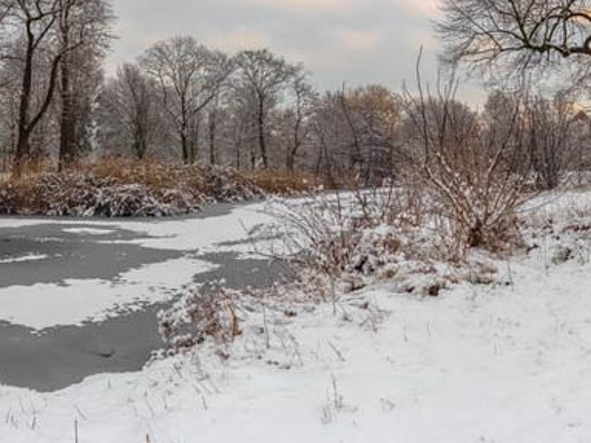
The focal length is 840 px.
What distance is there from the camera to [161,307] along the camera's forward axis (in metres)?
7.83

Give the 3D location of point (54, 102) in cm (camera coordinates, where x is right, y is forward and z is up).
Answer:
(-896, 2935, 430)

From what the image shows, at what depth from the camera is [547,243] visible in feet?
29.0

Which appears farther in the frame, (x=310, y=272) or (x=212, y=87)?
(x=212, y=87)

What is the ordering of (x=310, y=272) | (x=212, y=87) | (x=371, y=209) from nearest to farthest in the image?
1. (x=310, y=272)
2. (x=371, y=209)
3. (x=212, y=87)

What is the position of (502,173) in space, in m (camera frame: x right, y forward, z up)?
(1.79, 8.71, 0.47)

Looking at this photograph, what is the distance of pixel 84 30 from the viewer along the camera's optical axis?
25659mm

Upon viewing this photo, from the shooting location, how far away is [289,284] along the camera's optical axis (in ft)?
26.6

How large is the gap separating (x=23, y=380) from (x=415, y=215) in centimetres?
480

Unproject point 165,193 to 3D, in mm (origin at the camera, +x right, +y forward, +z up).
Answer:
(-3565, 21570, 707)

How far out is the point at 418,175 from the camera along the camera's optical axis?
9.14 m

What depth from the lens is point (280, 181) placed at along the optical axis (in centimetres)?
2989

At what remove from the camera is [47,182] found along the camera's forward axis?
21.3 m

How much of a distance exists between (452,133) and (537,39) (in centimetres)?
934

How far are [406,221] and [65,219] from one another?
38.4ft

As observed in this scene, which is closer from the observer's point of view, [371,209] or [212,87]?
[371,209]

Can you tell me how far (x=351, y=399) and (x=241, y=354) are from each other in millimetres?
1075

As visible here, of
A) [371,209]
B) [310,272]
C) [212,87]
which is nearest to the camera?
[310,272]

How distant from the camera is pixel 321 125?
5073 cm

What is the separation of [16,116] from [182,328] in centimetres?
2604

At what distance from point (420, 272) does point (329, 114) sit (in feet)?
142

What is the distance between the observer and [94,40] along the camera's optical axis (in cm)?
2630
